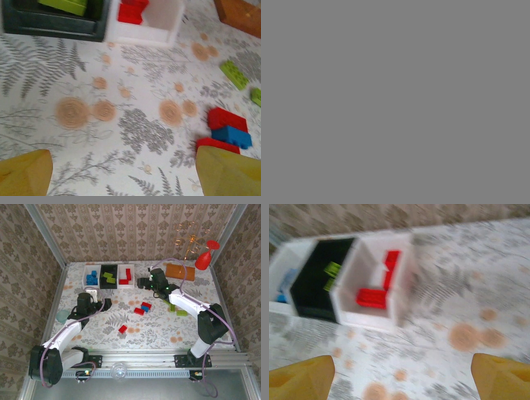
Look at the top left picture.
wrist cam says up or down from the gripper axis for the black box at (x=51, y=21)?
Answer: up
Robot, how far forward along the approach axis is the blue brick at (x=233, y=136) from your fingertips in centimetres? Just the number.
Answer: 14.6
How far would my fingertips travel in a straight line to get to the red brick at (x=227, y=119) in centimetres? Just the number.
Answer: 26.4
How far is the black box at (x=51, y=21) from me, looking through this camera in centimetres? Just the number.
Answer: 22.3
